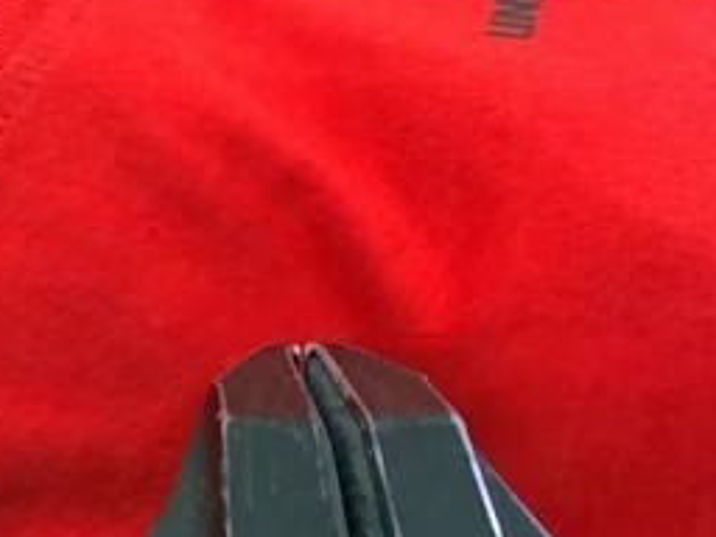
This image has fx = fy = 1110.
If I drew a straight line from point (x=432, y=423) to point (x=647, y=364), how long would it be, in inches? 1.0 inches.
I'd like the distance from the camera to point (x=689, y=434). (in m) 0.090 meters.
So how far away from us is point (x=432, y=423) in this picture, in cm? 7.4 centimeters.
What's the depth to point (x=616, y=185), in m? 0.105 meters.
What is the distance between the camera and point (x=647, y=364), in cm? 9.3 centimeters.
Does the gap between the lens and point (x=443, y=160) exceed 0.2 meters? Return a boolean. False
